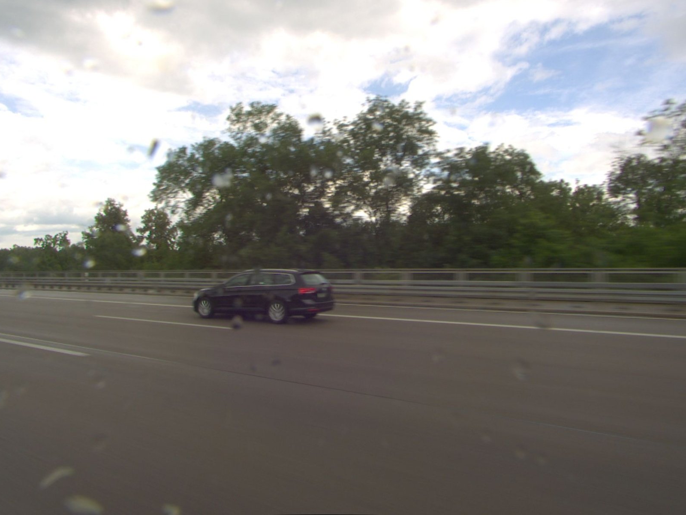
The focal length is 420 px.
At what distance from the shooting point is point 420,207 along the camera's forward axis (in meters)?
45.5

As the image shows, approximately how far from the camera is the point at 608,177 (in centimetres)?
6016

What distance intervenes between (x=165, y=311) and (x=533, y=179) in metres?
53.7

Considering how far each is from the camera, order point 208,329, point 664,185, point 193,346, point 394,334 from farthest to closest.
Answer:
point 664,185, point 208,329, point 394,334, point 193,346

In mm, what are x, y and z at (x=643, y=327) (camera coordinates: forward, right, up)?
(10877, 7527, -1684)

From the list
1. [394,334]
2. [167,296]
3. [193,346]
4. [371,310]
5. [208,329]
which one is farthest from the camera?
[167,296]

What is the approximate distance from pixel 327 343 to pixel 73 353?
4.56m

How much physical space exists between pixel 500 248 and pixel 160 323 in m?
24.4

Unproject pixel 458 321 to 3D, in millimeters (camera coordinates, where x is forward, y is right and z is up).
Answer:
(11891, 3228, -1720)

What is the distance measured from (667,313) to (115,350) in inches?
595

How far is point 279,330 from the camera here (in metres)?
9.93

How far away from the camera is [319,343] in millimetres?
8236

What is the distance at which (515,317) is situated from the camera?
12.8 meters

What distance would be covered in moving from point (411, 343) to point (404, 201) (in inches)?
1405

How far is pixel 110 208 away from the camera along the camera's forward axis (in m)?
63.0

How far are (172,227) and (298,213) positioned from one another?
54.0m

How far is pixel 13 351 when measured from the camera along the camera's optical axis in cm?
698

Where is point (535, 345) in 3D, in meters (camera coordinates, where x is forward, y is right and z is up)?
(8.21, 3.68, -1.62)

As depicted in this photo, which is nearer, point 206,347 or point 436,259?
point 206,347

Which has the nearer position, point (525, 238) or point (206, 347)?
point (206, 347)

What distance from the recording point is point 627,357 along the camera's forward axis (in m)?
7.15

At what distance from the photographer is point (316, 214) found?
26709 mm

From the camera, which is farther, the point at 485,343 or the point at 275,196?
the point at 275,196
